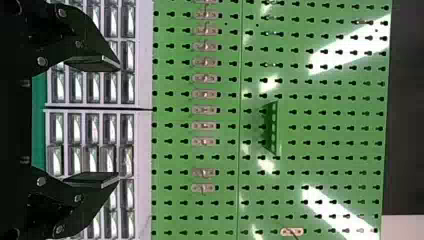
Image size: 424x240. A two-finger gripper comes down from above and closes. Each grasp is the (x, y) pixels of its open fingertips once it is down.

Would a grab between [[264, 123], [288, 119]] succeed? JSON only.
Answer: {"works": true}

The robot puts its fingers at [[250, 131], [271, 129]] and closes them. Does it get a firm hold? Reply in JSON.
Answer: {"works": false, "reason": "finger_hits_object"}

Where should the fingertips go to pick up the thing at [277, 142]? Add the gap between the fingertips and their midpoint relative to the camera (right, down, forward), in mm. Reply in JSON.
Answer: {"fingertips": [[265, 127], [286, 124]], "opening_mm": 67, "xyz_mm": [192, 13, 657]}

